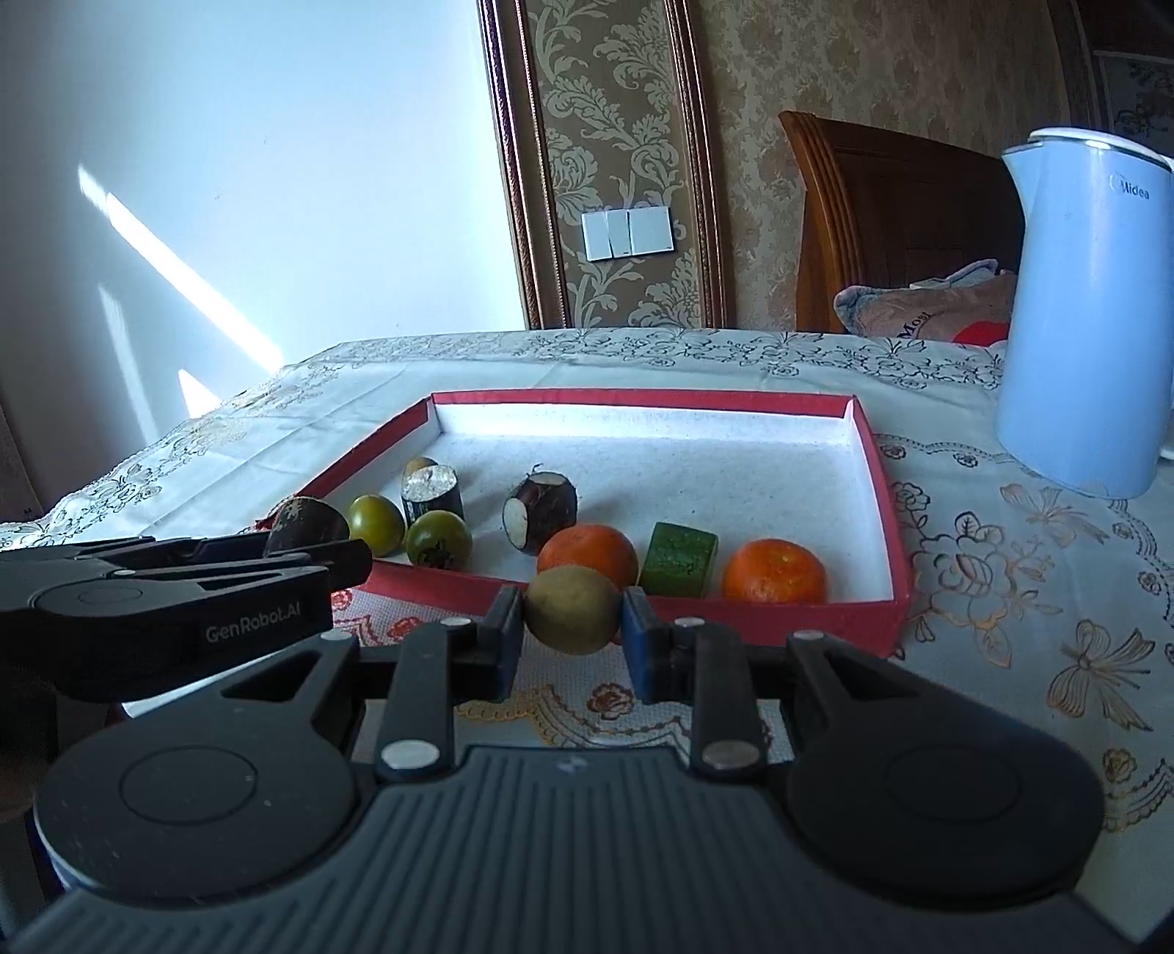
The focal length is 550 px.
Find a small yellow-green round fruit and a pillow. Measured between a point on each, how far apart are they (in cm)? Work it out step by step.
Small yellow-green round fruit: pixel (572, 604), depth ≈ 13.4 cm
Pillow: pixel (968, 306), depth ≈ 88.9 cm
Difference in the image plane ≈ 91.3 cm
Depth difference = 88.9 - 13.4 = 75.5 cm
Distance = sqrt(difference in the image plane^2 + depth difference^2) = sqrt(91.3^2 + 75.5^2) = 118.5 cm
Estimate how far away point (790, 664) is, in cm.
8.2
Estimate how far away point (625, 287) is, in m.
1.000
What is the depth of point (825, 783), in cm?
4.8
